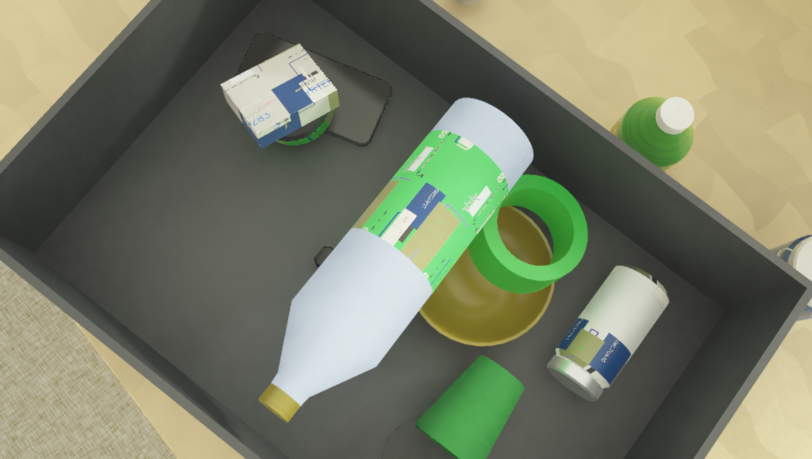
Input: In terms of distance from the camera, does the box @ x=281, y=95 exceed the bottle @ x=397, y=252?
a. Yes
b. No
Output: a
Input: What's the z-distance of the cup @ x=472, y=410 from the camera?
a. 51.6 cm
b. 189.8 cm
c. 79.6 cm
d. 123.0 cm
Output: c
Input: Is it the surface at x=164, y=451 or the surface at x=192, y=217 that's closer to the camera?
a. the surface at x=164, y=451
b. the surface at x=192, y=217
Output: b
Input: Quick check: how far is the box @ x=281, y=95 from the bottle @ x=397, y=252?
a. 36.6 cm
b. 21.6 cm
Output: b
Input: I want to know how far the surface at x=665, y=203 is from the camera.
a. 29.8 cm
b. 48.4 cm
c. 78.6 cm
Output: c
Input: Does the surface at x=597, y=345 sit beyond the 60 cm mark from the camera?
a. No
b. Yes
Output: b
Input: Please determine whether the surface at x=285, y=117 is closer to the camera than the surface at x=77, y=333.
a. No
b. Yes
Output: b
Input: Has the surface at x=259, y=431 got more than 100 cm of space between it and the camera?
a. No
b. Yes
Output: a
